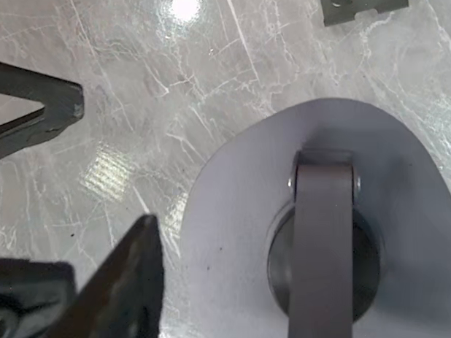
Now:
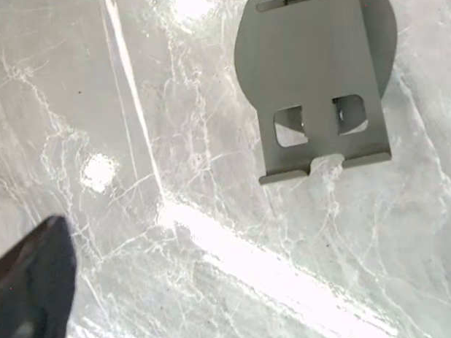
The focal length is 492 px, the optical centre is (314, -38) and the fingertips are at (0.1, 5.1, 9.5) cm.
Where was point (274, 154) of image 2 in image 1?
[329, 12]
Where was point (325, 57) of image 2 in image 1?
out of view
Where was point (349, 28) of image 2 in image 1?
out of view
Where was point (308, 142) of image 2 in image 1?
[352, 3]
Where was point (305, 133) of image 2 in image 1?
out of view
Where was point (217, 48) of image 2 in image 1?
out of view
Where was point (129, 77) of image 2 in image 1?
out of view
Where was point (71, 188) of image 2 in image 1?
[180, 51]
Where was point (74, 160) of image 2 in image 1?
[181, 33]
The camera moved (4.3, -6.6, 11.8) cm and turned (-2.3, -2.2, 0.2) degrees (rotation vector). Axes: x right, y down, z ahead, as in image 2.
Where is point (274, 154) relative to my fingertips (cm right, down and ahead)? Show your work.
Same point in image 1: (329, 12)
Lens distortion: small
With the camera's turn undone = (329, 12) rotated by (2.3, 2.2, -0.2) degrees = (348, -8)
Disparity in y = -8 - 154 = -162 px
Pixels from centre = -8 - (-38) = 30 px
Depth = (focal length * move down - pixels from centre * move ahead) / disparity = (492 * (-6.6) - 30 * 11.8) / (-162) = (-3247.2 - 354) / (-162) = -3601.2 / (-162) = 22.2 cm
Right of the camera: about -1.8 cm
Down from the camera: about 8.1 cm
From the fingertips = (right, down, depth) - fingertips = (-1.8, 8.1, 22.2) - (0.1, 5.1, 9.5) = (-1.9, 3.0, 12.7) cm
Would the fingertips close on that exact spot? no
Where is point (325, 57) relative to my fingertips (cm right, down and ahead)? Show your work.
Same point in image 1: out of view, so can't triangulate
Estimated depth: about 23.6 cm
Right of the camera: about 0.5 cm
Down from the camera: about 4.2 cm
From the fingertips = (right, down, depth) - fingertips = (0.5, 4.2, 23.6) - (0.1, 5.1, 9.5) = (0.4, -0.9, 14.1) cm
Would the fingertips close on that exact spot? no
